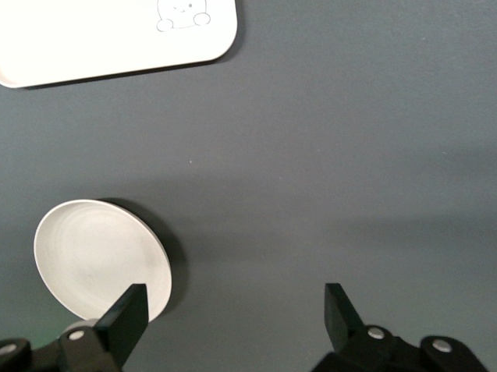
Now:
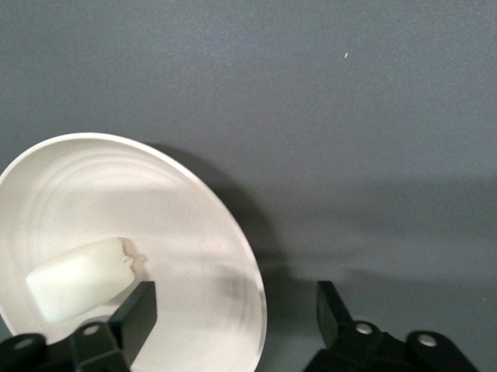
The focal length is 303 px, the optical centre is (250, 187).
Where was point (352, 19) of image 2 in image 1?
[189, 147]
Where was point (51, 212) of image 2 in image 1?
[65, 233]
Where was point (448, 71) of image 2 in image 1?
[228, 167]
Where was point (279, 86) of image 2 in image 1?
[164, 173]
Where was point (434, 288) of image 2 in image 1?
[243, 254]
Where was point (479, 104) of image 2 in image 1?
[242, 179]
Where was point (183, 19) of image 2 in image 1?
[119, 145]
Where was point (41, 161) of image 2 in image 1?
[60, 211]
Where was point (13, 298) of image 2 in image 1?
[50, 276]
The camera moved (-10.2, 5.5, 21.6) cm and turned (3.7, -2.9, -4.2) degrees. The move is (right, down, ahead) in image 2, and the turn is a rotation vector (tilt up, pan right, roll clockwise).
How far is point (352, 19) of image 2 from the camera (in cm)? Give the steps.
In image 1: (189, 147)
Lens distortion: small
Without the rotation = (189, 147) rotated by (-3.7, 2.9, 4.2) degrees = (207, 163)
Shift in x = 207 - 352 = -145 px
Pixels from centre = 207 - 250 = -43 px
Depth = (focal length × move right - pixels from centre × move ahead) / shift = (303 × (-10.2) - (-43) × 21.6) / (-145) = (-3090.6 - (-928.8)) / (-145) = -2161.8 / (-145) = 14.9 cm
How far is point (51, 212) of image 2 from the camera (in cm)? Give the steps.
In image 1: (65, 233)
Lens distortion: small
Without the rotation = (65, 233) rotated by (-3.7, 2.9, 4.2) degrees = (80, 239)
Shift in x = 80 - 51 = 29 px
Pixels from centre = 80 - 250 = -170 px
Depth = (focal length × move right - pixels from centre × move ahead) / shift = (303 × (-10.2) - (-170) × 21.6) / 29 = (-3090.6 - (-3672)) / 29 = 581.4 / 29 = 20.0 cm
